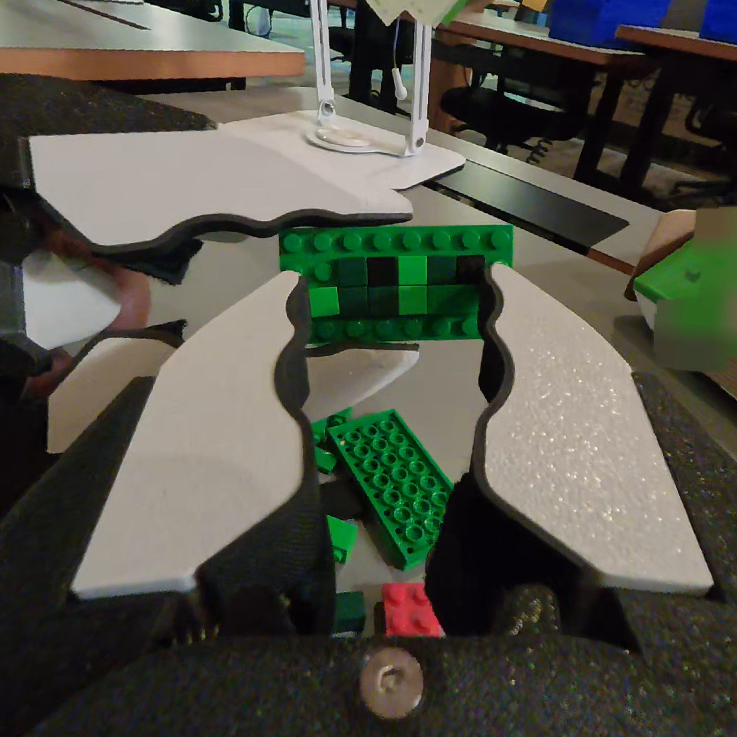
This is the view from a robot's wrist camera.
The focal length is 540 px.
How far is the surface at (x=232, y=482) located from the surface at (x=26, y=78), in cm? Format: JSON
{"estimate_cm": 10.7}

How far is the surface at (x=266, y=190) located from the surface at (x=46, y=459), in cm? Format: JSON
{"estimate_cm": 8.0}

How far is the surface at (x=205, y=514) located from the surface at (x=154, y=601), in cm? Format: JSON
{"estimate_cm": 1.1}

